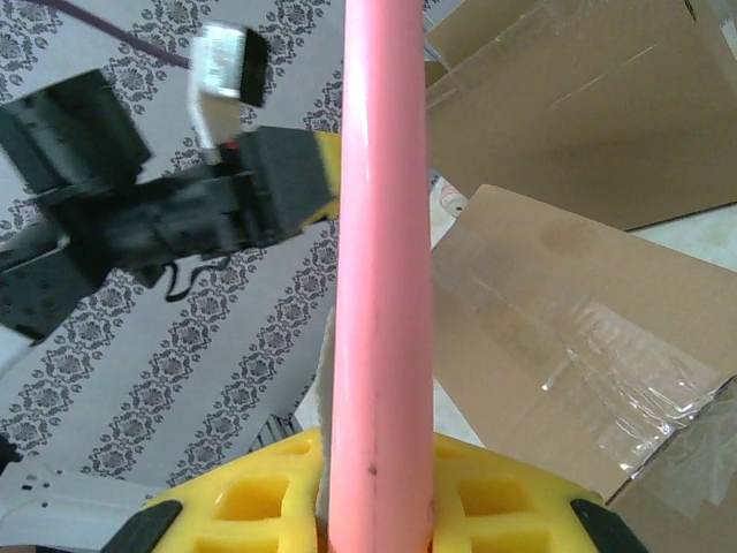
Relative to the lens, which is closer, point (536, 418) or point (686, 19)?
point (536, 418)

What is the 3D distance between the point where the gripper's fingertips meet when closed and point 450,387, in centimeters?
19.2

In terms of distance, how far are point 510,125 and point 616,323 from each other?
216mm

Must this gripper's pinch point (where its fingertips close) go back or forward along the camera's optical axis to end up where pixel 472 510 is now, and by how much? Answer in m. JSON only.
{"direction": "back", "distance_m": 0.023}

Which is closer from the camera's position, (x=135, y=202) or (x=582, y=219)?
(x=582, y=219)

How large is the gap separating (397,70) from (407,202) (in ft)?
0.065

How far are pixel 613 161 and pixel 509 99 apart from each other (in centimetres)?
10.2

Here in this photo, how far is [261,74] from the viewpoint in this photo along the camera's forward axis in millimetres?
292

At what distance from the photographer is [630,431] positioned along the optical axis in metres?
0.185

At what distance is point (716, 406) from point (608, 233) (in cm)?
10.3

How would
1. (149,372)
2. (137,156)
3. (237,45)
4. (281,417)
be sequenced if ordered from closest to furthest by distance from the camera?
(237,45) < (137,156) < (149,372) < (281,417)

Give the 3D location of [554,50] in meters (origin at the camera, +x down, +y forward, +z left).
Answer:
(-0.158, 0.308, -0.127)

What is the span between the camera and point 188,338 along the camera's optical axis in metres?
0.757

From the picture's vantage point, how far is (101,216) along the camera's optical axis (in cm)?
29.1

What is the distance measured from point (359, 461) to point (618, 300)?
20.5 cm

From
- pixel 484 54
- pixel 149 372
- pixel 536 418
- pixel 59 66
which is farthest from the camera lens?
pixel 149 372

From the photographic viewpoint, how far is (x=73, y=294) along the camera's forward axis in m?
0.293

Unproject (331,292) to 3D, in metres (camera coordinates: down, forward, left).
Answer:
(0.020, 0.848, 0.070)

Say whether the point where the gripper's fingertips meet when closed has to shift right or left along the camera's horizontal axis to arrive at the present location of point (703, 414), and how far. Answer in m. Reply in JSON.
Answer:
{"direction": "right", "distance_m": 0.127}

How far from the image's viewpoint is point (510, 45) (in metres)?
0.315

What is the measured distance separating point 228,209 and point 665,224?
0.381 metres

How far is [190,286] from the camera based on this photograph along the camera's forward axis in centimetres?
74.4

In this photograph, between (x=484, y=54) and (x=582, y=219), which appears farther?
(x=484, y=54)

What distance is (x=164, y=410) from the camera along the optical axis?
2.505 feet

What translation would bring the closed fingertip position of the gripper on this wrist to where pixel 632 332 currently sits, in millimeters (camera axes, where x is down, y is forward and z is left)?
(-12, 112, -120)

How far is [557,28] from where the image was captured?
295 millimetres

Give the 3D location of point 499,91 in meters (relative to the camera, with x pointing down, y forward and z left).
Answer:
(-0.147, 0.349, -0.101)
